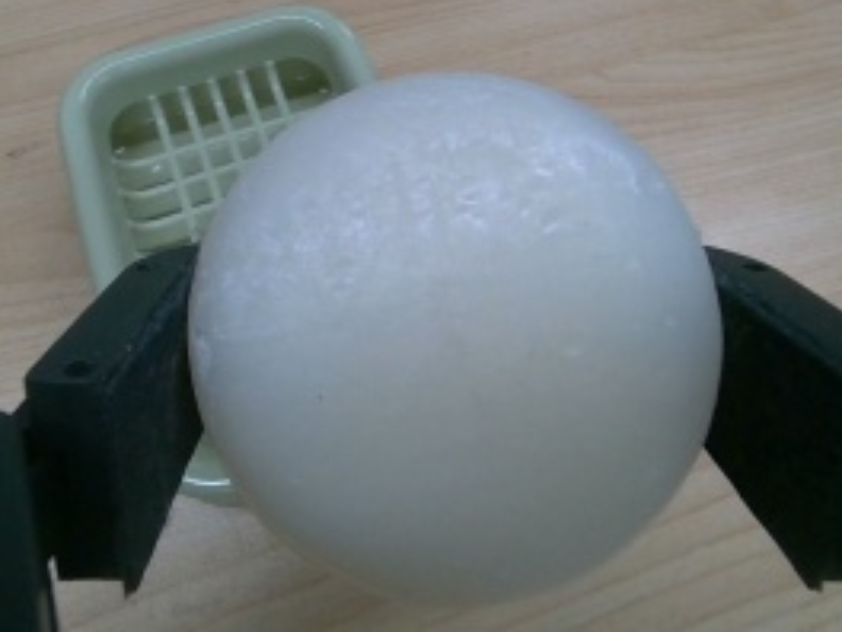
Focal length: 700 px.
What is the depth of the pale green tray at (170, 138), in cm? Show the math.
Actual size ≈ 8.4 cm
Edges: (72, 186), (359, 47)
Size in pixels = √((359 − 72)² + (186 − 47)²) = 319 px
Distance from the camera = focal length × actual size / size in pixels = 700 × 8.4 / 319 = 18.4 cm
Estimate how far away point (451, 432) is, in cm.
7.0
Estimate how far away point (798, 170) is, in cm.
22.0
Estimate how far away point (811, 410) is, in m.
0.072
